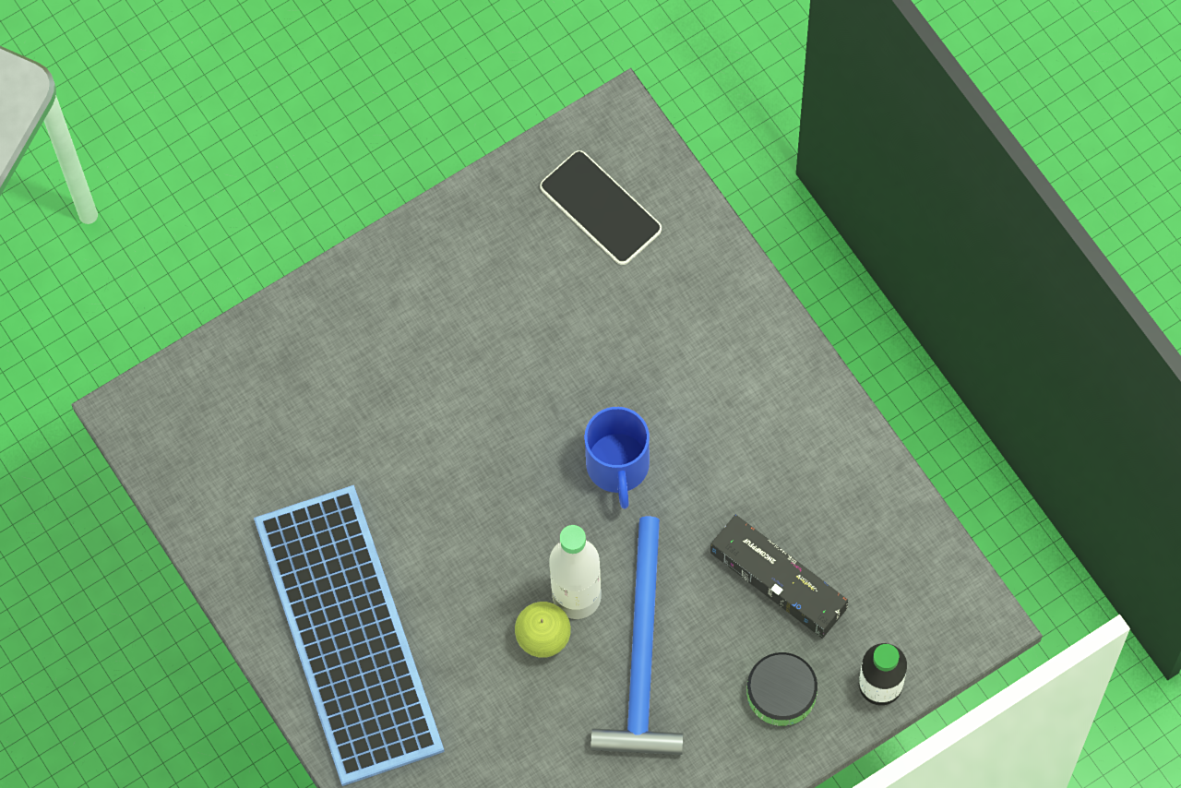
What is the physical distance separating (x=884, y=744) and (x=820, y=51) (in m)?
0.979

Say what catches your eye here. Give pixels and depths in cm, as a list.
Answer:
- mug (617, 450): 477.2 cm
- keyboard (349, 636): 468.4 cm

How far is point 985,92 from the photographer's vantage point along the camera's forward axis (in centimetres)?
574.5

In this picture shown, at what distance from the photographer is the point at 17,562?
18.094 feet

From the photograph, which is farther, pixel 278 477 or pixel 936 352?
pixel 936 352

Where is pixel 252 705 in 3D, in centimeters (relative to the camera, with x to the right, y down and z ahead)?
(-47.9, 44.1, 543.5)

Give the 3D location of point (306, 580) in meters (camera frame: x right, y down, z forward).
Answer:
(-0.348, 0.229, 4.707)

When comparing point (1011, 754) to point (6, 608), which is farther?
point (6, 608)

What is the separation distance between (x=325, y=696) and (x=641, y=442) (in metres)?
0.504

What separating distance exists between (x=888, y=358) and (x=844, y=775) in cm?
63.0

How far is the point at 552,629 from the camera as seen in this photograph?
463.5cm

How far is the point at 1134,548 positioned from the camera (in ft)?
17.108

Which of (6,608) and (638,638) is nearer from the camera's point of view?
(638,638)

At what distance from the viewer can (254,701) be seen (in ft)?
17.839

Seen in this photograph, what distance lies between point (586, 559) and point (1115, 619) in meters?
0.631

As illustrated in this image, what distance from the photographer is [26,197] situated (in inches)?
224.89

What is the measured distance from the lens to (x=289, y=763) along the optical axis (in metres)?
5.405

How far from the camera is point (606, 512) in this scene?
4.749m
